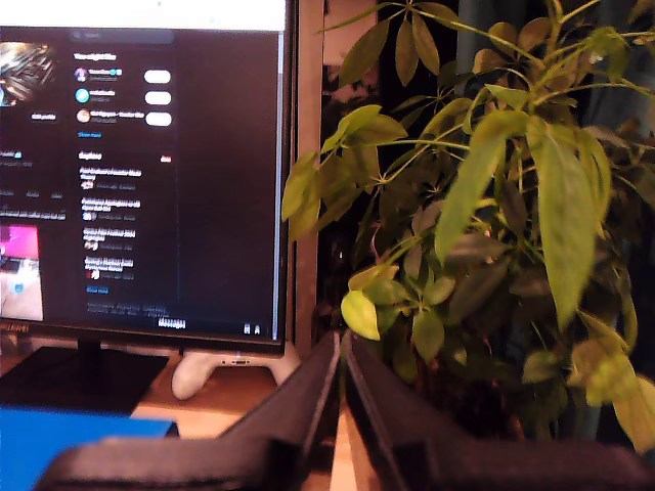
The distance between the lens and the spot at pixel (x=337, y=449) is 49 cm.
The picture puts the spot at pixel (x=531, y=429) at a depth of 47 cm.
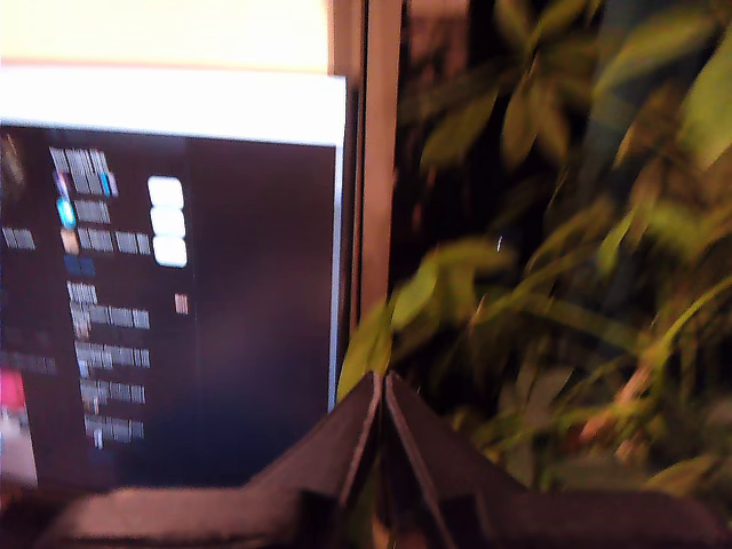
The distance between the lens and the spot at pixel (x=460, y=440) is 9 cm.
The picture puts the spot at pixel (x=502, y=431) at a depth of 35 cm.
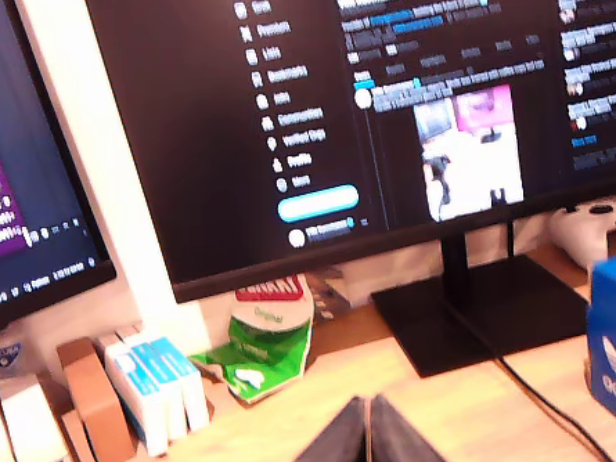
The distance between the lens and the spot at pixel (x=523, y=453) is 41 cm.
The picture puts the spot at pixel (x=74, y=147) at a depth of 54 cm.
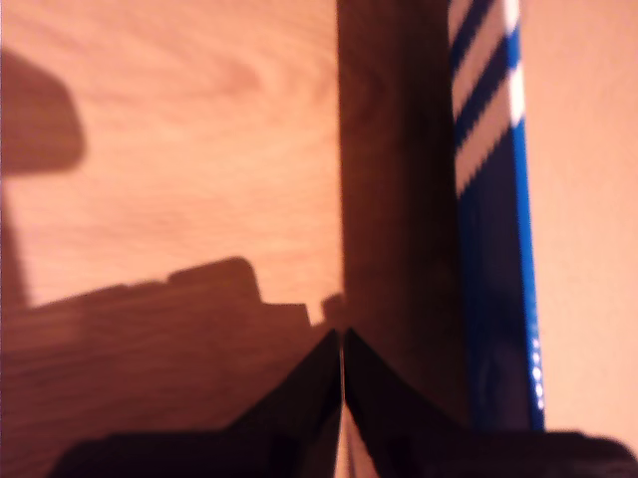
The distance between the lens and the spot at pixel (x=284, y=54) is 17 cm.
The picture puts the spot at pixel (x=518, y=122) at a depth of 11 cm.
